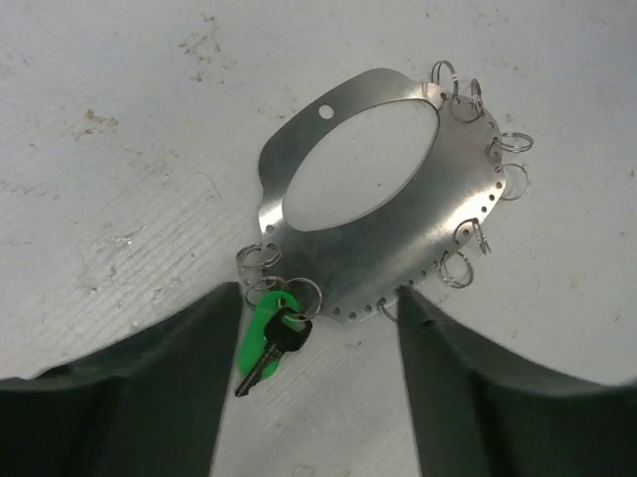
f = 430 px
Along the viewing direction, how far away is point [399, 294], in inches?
It's 9.3in away.
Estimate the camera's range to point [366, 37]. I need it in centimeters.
Point [366, 37] sits about 25.4cm away.
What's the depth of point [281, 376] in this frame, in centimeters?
Roughly 22.6cm.
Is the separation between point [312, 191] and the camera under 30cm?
yes
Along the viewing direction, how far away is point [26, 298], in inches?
The camera is 8.0in from point [26, 298].
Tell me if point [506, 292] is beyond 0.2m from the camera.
yes
